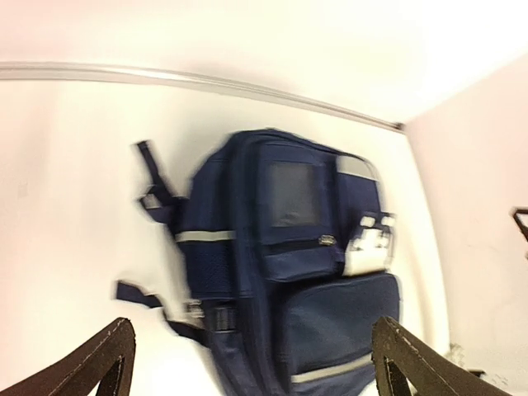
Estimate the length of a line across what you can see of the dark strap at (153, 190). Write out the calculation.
Physical size ≈ 4.7 cm
Edge pixels: (138, 201), (165, 182)
Size in pixels = √((165 - 138)² + (201 - 182)²) = 33 px
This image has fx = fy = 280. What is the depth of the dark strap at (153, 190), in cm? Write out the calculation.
Depth = focal length · physical size / size in pixels = 280 · 4.7 / 33 = 39.9 cm
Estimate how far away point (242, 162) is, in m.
0.322
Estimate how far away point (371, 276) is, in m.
0.373
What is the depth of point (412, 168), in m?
0.770
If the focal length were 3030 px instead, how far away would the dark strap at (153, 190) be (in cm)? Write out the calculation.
Depth = focal length · physical size / size in pixels = 3030 · 4.7 / 33 = 431.5 cm
